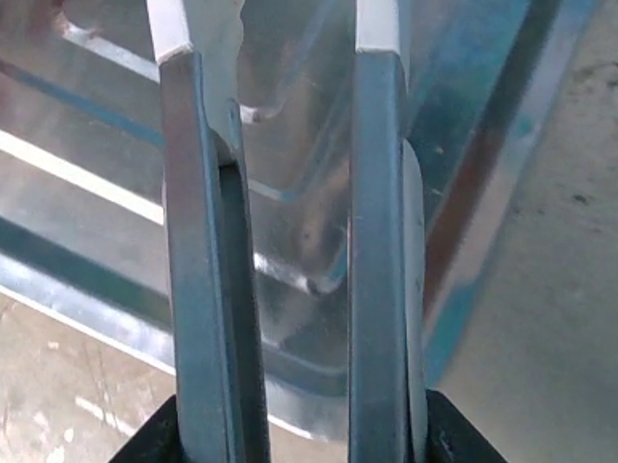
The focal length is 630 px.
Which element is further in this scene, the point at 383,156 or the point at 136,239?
the point at 136,239

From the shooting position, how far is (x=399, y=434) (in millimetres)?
81

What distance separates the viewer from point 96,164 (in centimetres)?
21.2

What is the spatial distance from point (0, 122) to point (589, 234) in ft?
0.686

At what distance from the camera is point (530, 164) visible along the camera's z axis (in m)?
0.225

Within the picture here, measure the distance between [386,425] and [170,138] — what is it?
5.1cm

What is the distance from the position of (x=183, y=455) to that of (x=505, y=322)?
0.521ft

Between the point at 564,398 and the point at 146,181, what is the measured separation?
0.161m

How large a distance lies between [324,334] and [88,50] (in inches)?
5.02

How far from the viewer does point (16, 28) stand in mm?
214

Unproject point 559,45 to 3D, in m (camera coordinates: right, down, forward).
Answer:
(0.090, -0.067, 0.225)

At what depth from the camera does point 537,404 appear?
216 mm

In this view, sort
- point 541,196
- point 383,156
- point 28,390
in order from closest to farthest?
point 383,156 → point 28,390 → point 541,196

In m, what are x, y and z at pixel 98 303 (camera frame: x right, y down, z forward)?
(-0.068, 0.023, 0.202)

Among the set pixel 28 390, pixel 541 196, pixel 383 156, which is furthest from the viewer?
pixel 541 196

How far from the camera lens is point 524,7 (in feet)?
0.754

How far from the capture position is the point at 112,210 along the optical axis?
21.0 centimetres

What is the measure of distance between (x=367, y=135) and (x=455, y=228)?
13.3cm

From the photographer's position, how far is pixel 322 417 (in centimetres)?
20.2

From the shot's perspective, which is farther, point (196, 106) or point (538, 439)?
point (538, 439)

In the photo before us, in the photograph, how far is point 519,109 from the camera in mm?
221

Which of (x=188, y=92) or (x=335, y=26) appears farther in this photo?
(x=335, y=26)

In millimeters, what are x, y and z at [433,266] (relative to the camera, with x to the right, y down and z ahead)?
(42, 12, 215)
